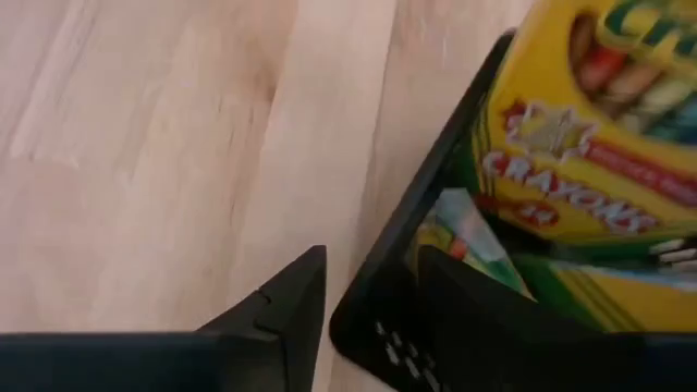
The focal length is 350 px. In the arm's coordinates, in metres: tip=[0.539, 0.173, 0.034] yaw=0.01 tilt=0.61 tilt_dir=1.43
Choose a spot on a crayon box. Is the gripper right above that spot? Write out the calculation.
Crayon box: at (577, 158)
Spot straight below the gripper: (380, 258)
Error right in the image: about 0.035 m
Error up in the image: about 0.019 m
Image right, in the arm's axes = (cos(yaw), sin(yaw)) = (cos(0.01), sin(0.01)) = (1.000, 0.010)
Image up, in the arm's axes = (-sin(yaw), cos(yaw)) = (-0.010, 1.000)
Move = error right * image right + error up * image up = 0.035 * (1.000, 0.010) + 0.019 * (-0.010, 1.000) = (0.035, 0.019) m
Target = tip + move = (0.539, 0.173) + (0.035, 0.019) = (0.574, 0.192) m
Length of the move = sqrt(0.035^2 + 0.019^2) = 0.040 m
Lined up (within 0.02 m)? 0.040 >= 0.02, so no
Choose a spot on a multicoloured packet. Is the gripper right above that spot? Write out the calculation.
Multicoloured packet: at (453, 229)
Spot straight below the gripper: (380, 258)
Error right in the image: about 0.016 m
Error up in the image: about 0.007 m
Image right, in the arm's axes = (cos(yaw), sin(yaw)) = (cos(0.01), sin(0.01)) = (1.000, 0.010)
Image up, in the arm's axes = (-sin(yaw), cos(yaw)) = (-0.010, 1.000)
Move = error right * image right + error up * image up = 0.016 * (1.000, 0.010) + 0.007 * (-0.010, 1.000) = (0.016, 0.007) m
Target = tip + move = (0.539, 0.173) + (0.016, 0.007) = (0.555, 0.180) m
Length of the move = sqrt(0.016^2 + 0.007^2) = 0.017 m
Lined up (within 0.02 m)? 0.017 < 0.02, so yes
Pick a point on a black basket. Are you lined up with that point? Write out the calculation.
Black basket: at (447, 333)
Spot straight below the gripper: (380, 258)
Error right in the image: about 0.013 m
Error up in the image: about -0.019 m
Image right, in the arm's axes = (cos(yaw), sin(yaw)) = (cos(0.01), sin(0.01)) = (1.000, 0.010)
Image up, in the arm's axes = (-sin(yaw), cos(yaw)) = (-0.010, 1.000)
Move = error right * image right + error up * image up = 0.013 * (1.000, 0.010) + (-0.019) * (-0.010, 1.000) = (0.013, -0.019) m
Target = tip + move = (0.539, 0.173) + (0.013, -0.019) = (0.552, 0.154) m
Length of the move = sqrt(0.013^2 + (-0.019)^2) = 0.023 m
Lined up (within 0.02 m)? 0.023 >= 0.02, so no
